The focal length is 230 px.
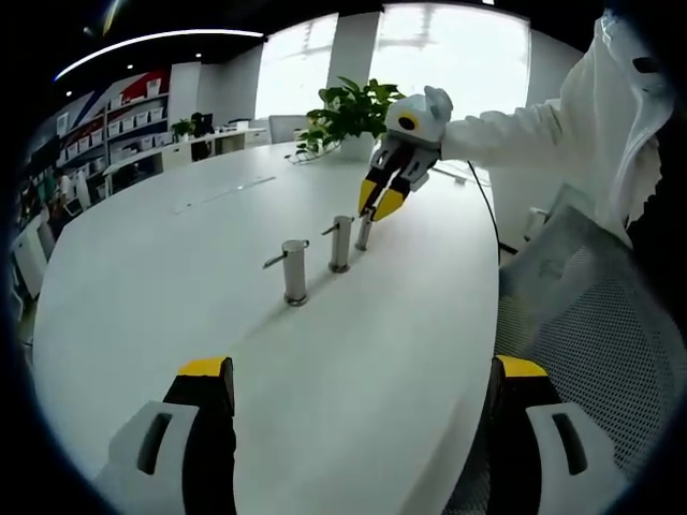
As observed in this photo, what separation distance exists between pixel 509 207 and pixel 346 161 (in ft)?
6.33

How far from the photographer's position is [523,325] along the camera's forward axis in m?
0.24

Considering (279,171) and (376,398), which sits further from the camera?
(279,171)

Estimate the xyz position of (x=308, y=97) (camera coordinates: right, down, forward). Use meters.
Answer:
(-0.722, -2.389, 2.598)

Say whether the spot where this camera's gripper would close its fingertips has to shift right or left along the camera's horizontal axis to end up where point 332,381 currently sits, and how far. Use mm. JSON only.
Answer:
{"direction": "left", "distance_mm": 24}

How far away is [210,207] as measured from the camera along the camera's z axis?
384 millimetres

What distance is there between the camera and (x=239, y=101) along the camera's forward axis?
10.633 ft

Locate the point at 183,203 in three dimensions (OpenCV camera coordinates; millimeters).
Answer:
(-403, -135, 394)

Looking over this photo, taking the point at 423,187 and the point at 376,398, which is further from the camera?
the point at 423,187

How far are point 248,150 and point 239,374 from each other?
111.9 centimetres

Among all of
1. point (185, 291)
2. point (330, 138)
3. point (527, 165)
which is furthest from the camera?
point (330, 138)

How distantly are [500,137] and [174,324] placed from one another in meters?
0.51

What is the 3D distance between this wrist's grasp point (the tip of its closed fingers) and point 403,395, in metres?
0.07

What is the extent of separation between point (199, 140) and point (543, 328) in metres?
3.42

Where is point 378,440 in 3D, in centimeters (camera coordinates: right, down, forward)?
(1.4, 12.6, 12.4)

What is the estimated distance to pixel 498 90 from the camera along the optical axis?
1.45 m

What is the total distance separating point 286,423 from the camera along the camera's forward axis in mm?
126

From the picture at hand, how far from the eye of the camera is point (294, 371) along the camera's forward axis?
16.3 centimetres

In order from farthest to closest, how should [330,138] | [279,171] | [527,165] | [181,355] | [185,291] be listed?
[330,138] → [279,171] → [527,165] → [185,291] → [181,355]

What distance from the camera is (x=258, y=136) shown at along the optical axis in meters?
2.64

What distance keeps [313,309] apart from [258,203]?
0.30 m

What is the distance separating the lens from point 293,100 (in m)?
2.74

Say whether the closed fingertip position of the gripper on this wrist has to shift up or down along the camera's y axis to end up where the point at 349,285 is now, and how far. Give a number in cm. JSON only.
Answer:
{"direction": "up", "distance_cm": 3.2}

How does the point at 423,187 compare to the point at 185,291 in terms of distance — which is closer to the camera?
the point at 185,291

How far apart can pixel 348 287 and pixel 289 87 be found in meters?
3.81

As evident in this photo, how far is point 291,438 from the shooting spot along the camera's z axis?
117 mm

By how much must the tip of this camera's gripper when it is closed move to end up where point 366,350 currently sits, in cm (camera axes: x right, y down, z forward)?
(0.4, 1.9, 7.4)
